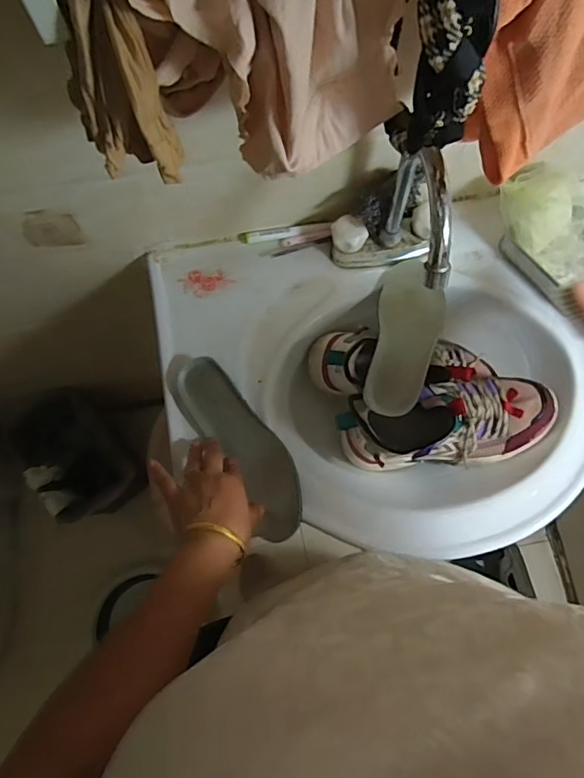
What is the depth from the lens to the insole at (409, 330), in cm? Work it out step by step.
Edges: (419, 261), (393, 416)
Physical size parallel to the image plane ≈ 18.0 cm
Apparent size = √((419 − 393)² + (416 − 261)²) = 157 px
Focal length ≈ 510 px
Depth = focal length × physical size / apparent size = 510 × 18.0 / 157 = 58.5 cm
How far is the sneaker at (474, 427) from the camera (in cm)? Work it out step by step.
Edges: (340, 440), (558, 411)
Physical size parallel to the image plane ≈ 24.9 cm
Apparent size = √((558 − 340)² + (440 − 411)²) = 220 px
Depth = focal length × physical size / apparent size = 510 × 24.9 / 220 = 57.7 cm
